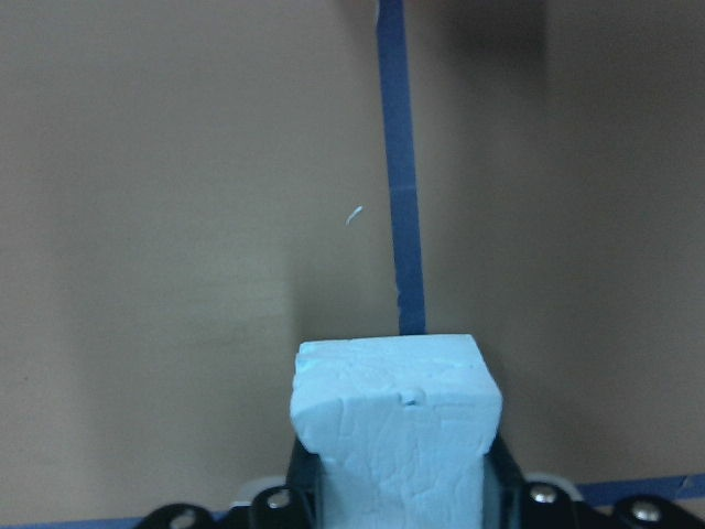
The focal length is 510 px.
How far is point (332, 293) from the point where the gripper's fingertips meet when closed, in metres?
0.065

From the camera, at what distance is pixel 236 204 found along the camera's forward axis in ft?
0.647

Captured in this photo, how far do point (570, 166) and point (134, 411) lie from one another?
19.7cm

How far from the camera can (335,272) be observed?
0.200 m

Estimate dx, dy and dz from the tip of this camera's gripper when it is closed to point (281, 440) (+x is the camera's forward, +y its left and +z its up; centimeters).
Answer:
(4.8, 4.3, -1.3)

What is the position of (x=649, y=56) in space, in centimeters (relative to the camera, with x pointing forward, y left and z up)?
(18.8, -10.9, 7.8)

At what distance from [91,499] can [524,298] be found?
195 millimetres

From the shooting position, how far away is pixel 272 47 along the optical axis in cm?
19.0

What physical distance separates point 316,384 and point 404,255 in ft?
0.238

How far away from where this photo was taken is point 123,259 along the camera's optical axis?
7.87 inches

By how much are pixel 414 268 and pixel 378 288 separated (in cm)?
1.6

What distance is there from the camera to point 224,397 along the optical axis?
20.6 centimetres

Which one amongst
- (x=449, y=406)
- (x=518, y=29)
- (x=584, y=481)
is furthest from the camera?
(x=584, y=481)

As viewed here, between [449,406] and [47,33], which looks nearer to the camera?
[449,406]

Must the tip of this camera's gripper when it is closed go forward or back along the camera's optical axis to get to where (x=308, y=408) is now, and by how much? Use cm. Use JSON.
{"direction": "back", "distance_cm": 2.4}

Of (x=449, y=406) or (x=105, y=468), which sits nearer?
(x=449, y=406)

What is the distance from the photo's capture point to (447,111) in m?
0.191

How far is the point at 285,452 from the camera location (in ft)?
0.685

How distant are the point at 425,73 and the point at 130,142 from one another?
4.51 inches

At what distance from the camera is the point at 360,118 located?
0.631 ft

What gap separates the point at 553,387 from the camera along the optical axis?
8.01 inches

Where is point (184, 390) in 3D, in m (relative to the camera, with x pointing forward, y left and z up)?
(0.206, 0.069, -0.050)

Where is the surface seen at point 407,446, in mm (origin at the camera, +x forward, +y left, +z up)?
(141, -14, -50)

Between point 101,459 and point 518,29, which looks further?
point 101,459

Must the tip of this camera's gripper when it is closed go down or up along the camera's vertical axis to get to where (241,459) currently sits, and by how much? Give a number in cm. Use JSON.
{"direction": "down", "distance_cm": 2.1}

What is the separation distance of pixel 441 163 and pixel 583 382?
104mm

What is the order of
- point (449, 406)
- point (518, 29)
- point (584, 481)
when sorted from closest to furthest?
1. point (449, 406)
2. point (518, 29)
3. point (584, 481)
